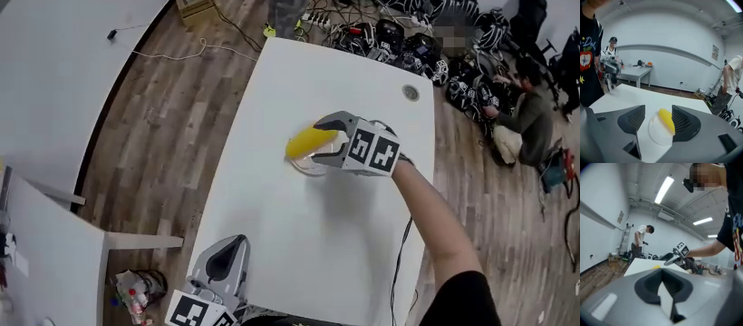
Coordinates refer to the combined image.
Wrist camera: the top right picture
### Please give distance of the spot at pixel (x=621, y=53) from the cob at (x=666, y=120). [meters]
2.375 meters.

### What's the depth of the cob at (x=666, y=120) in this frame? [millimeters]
190 millimeters.

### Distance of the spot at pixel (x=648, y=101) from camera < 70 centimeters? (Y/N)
Y.

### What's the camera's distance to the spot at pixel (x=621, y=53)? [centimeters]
137.2 centimeters.

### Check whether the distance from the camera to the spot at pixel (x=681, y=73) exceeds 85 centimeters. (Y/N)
Y.

